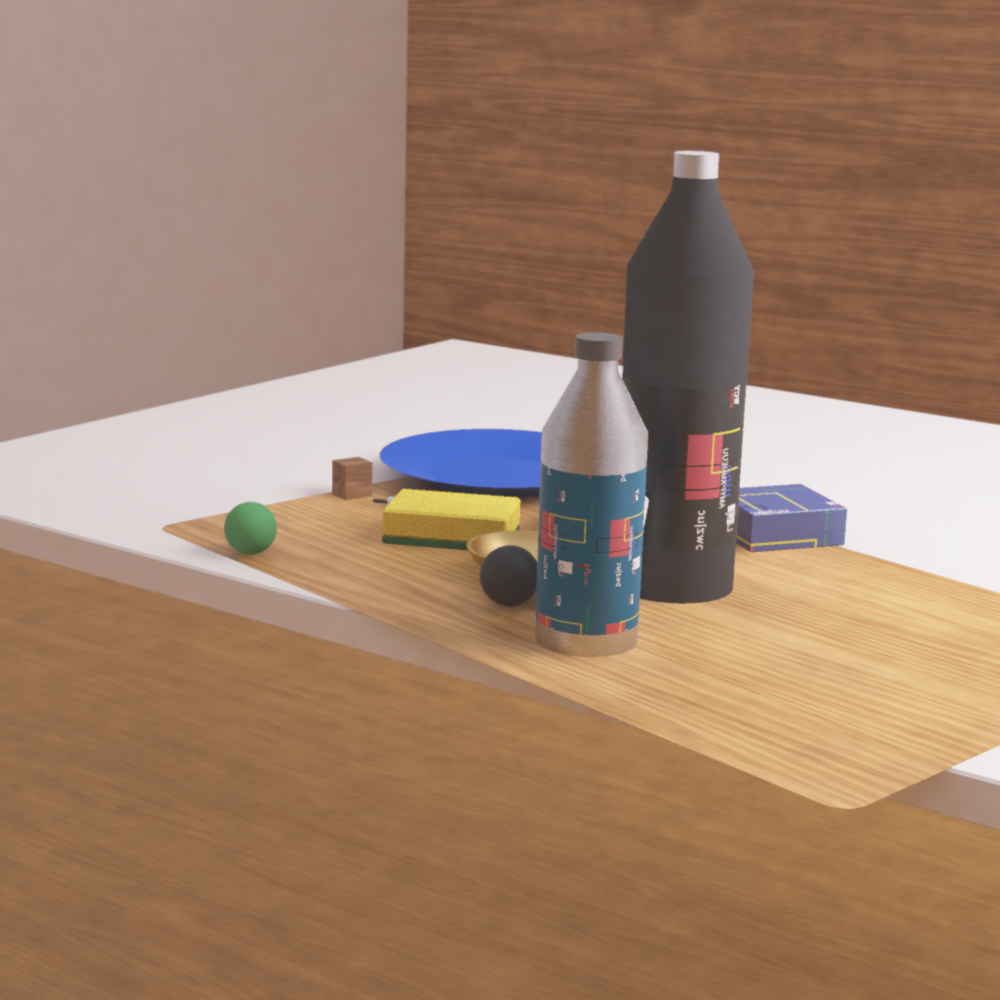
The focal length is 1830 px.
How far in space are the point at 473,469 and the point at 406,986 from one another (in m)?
0.690

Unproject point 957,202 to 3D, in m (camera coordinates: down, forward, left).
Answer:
(-0.713, 4.383, -1.096)

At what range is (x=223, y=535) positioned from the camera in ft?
4.674

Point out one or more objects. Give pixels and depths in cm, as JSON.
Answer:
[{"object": "block", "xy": [352, 478], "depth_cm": 153.0}]

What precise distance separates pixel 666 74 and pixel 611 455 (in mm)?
3775

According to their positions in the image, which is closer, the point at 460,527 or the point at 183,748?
the point at 460,527

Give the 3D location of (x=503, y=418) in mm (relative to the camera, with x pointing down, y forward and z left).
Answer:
(-82, 1843, -4)

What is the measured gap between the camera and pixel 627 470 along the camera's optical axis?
1.159m

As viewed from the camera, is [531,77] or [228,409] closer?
[228,409]

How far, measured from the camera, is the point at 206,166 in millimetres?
4613

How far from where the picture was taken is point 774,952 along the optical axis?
211.1 centimetres

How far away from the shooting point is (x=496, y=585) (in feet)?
4.130

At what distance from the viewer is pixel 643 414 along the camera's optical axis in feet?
4.169

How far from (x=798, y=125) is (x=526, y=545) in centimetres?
341.6

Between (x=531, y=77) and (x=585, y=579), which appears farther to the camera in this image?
(x=531, y=77)

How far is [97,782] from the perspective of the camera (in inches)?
98.68

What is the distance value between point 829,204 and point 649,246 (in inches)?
135.43

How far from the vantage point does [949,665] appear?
119.0 centimetres
